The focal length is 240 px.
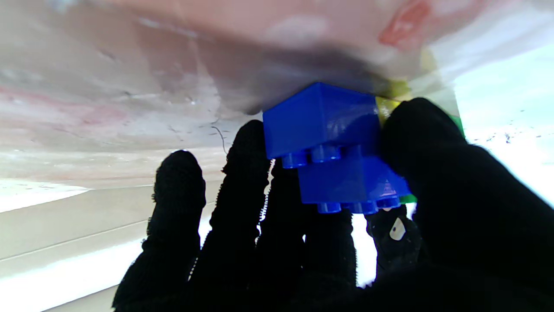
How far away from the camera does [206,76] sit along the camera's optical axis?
64 millimetres

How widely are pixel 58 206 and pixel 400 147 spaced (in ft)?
1.417

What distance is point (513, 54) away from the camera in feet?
0.232

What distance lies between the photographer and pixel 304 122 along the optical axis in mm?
78

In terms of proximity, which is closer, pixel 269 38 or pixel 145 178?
pixel 269 38

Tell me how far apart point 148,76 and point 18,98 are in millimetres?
39

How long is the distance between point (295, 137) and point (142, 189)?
37.4 cm

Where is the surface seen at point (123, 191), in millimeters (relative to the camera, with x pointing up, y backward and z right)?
(-56, -369, -229)

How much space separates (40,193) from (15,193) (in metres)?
0.029

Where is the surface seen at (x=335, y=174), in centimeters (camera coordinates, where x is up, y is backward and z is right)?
(-0.7, -8.3, 2.3)

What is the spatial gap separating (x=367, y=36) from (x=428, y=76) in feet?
0.133

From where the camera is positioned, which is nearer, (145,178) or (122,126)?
(122,126)

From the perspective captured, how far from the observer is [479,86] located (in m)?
0.094

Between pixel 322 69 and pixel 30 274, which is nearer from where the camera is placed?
pixel 322 69

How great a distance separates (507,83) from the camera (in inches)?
3.75

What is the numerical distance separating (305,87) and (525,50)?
0.218 feet

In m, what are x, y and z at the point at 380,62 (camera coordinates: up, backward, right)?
(0.027, -0.067, 0.032)

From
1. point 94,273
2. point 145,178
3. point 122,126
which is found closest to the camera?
point 122,126

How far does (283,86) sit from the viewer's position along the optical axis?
0.246ft

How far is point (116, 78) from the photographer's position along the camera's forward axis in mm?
61

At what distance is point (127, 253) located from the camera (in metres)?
0.353

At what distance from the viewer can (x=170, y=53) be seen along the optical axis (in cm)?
5.3

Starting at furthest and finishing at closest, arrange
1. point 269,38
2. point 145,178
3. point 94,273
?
point 94,273 > point 145,178 > point 269,38
